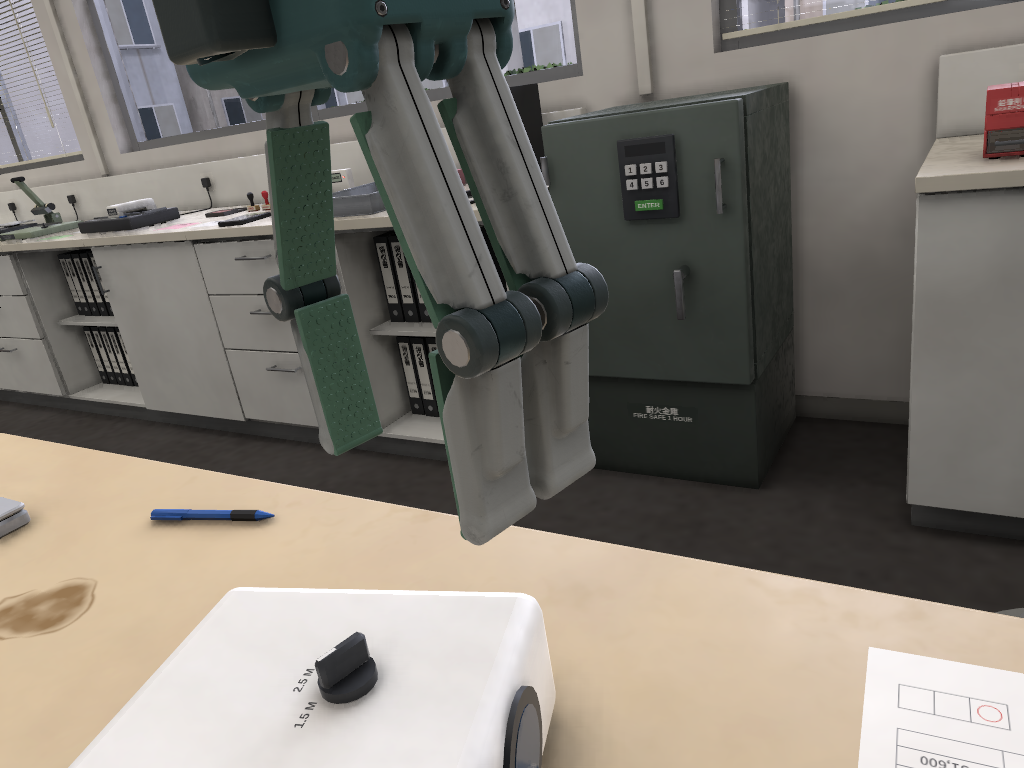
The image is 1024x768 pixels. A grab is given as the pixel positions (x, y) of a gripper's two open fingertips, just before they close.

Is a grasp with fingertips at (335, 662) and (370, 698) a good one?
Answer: Yes

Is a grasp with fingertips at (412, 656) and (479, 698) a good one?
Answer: No

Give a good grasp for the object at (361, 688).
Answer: [[300, 716], [396, 644]]

